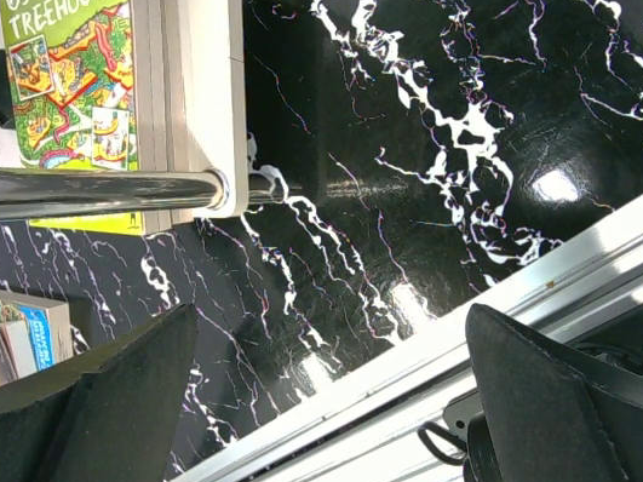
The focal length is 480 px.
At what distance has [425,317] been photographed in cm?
34.0

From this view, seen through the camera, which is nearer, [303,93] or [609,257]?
[609,257]

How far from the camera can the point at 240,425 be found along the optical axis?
0.444 metres

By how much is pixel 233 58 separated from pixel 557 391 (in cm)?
30.0

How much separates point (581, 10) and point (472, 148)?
0.320ft

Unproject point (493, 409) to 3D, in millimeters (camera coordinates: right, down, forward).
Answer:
(45, 45, 122)

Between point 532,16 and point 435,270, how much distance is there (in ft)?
0.561

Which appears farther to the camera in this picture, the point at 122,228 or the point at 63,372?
the point at 122,228

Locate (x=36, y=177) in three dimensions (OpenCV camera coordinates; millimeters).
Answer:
(-137, -30, 231)

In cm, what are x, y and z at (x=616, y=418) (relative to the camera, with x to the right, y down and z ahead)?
(4.4, 2.6, 6.8)

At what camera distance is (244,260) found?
0.419 metres

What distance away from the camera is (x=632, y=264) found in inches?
10.83

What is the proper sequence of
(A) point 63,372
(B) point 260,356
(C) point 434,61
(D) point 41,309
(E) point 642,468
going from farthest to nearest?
(D) point 41,309, (B) point 260,356, (C) point 434,61, (A) point 63,372, (E) point 642,468

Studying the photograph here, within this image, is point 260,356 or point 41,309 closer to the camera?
point 260,356

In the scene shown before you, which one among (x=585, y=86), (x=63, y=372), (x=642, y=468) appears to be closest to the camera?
(x=642, y=468)

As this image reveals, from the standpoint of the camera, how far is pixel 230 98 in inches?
12.76

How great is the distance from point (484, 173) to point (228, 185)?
0.174 metres

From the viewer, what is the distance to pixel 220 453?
18.20 inches

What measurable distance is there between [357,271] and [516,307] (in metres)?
0.117

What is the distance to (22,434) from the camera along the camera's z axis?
0.223 ft

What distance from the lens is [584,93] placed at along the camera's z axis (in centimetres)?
27.5

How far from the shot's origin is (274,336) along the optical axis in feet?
1.351

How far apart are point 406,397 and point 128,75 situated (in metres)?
0.298
